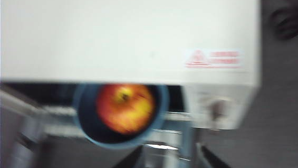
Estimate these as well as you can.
(1) How deep is the apple at x=125, y=108 relative to the fingertips, in the gripper's pointing direction?
Solution: 0.153m
(2) Robot, is the bowl at x=83, y=117 under 0.1m from your finger tips? (Y/N)
Solution: N
(3) Do I correct left or right to get aligned with the apple at x=125, y=108?
Solution: Left
